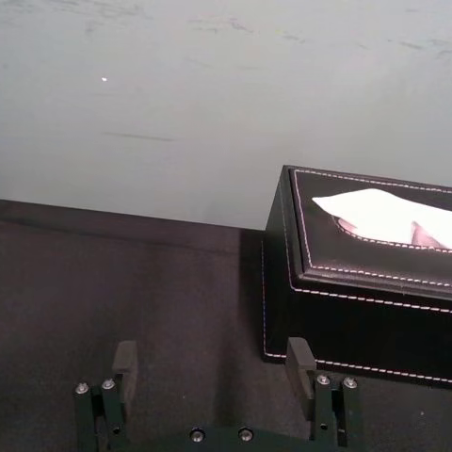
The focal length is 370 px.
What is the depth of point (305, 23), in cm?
48.0
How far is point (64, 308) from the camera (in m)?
0.298
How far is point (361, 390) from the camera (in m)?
0.264
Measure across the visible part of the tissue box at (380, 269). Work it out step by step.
Physical span ≈ 15.2 cm
Edge pixels: (366, 374), (393, 179)
Span in pixels = √((393 − 366)² + (374 − 179)²) = 197 px
